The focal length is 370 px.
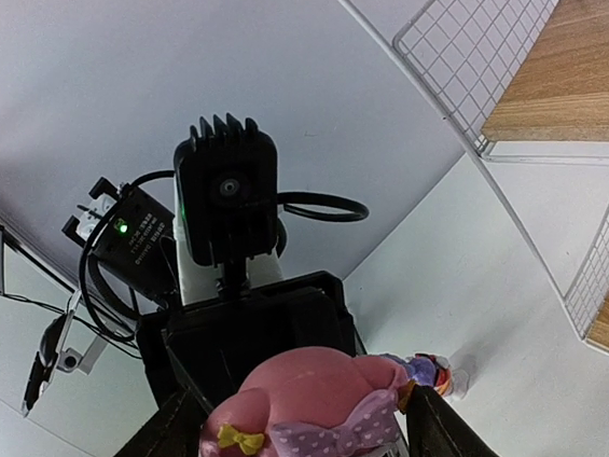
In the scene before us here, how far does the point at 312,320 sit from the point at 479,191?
47.3 centimetres

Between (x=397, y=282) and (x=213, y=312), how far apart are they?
17.64 inches

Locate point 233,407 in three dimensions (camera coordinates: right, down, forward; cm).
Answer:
(-1.6, 3.9, 7.4)

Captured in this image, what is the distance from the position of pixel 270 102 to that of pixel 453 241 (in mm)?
350

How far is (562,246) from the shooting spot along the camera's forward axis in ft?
1.154

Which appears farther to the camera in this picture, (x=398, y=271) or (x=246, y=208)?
(x=398, y=271)

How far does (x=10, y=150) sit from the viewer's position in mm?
506

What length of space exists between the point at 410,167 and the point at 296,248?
247 millimetres

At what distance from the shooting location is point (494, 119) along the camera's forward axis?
0.566ft

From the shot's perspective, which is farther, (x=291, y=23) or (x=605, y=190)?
(x=291, y=23)

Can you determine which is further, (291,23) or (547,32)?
(291,23)

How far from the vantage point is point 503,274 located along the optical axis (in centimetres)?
40.1

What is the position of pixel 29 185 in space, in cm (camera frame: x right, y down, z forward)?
(-49.2, -7.4, 53.5)

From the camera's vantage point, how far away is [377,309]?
55.0 centimetres

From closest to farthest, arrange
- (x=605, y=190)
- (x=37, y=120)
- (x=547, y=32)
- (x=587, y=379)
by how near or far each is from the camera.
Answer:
(x=547, y=32), (x=587, y=379), (x=605, y=190), (x=37, y=120)

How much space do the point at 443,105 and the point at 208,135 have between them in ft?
0.379

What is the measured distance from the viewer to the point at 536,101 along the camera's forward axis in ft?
0.494

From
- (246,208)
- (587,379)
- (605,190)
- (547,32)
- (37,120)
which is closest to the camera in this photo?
(246,208)

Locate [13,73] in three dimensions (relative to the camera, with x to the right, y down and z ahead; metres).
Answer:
(-0.499, -0.262, 0.460)

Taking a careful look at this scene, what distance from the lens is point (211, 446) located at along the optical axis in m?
0.070

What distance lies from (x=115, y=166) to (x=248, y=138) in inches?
20.73

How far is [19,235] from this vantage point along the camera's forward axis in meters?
0.556

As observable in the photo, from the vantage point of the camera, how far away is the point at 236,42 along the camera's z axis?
20.30 inches
